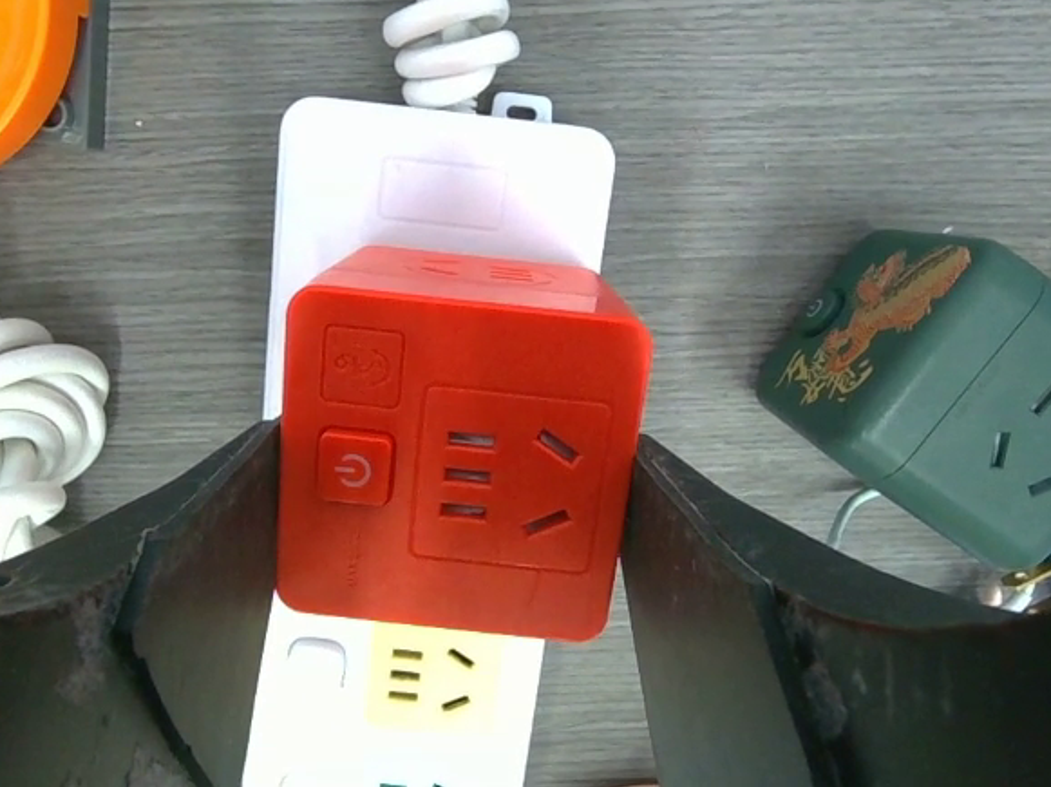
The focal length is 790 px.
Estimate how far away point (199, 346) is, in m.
0.22
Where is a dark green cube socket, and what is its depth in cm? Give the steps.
Location: (966, 384)
Edges: (885, 496), (1050, 278)
Size in pixels = √((1050 - 885)² + (496 - 278)²) = 273 px
Actual size ≈ 5.6 cm
Distance from the camera = focal length × actual size / size in pixels = 790 × 5.6 / 273 = 16.2 cm
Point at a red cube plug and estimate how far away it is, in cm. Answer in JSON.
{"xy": [456, 436], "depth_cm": 12.9}
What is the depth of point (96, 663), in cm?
7.2
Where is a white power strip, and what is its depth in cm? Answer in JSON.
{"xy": [438, 194], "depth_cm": 18.3}
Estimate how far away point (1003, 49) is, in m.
0.20
